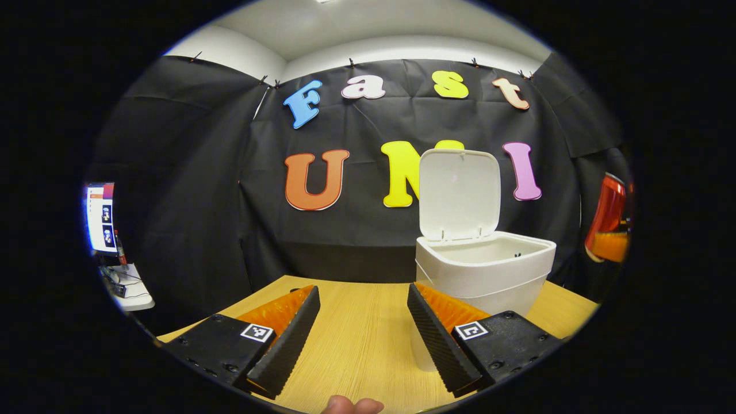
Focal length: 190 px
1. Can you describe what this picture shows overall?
A gripper with two black and orange fingers is held over a light wooden table, facing a white container with a raised lid. Behind it, a black cloth backdrop carries large colourful letters. A lit screen is partly visible at the left edge.
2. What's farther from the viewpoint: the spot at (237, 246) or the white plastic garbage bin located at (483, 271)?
the spot at (237, 246)
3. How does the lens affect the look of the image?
Circular fisheye view with dark edges
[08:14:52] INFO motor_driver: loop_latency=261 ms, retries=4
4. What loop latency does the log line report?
The log line reports a loop latency of 261 ms.
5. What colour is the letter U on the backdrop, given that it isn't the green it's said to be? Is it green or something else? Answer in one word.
Orange
